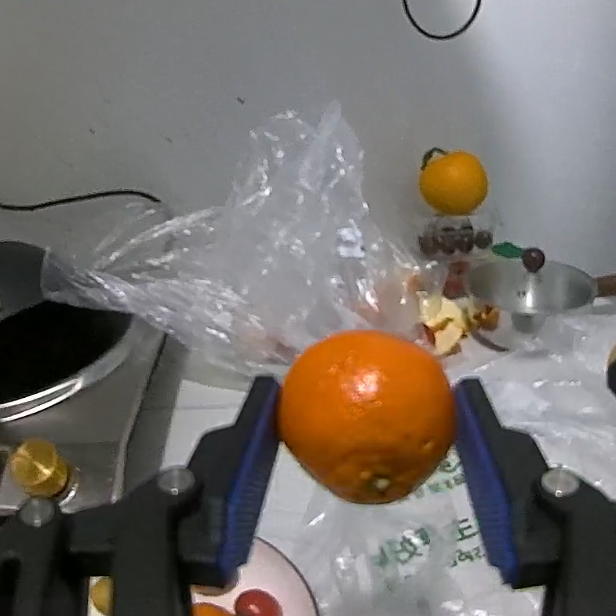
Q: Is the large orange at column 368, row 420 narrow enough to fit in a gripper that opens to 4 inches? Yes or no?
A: yes
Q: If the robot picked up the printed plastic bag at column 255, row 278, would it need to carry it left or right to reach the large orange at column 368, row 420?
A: right
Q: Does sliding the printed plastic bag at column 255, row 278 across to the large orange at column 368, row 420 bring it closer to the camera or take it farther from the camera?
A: closer
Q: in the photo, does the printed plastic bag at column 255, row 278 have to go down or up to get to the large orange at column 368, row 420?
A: down
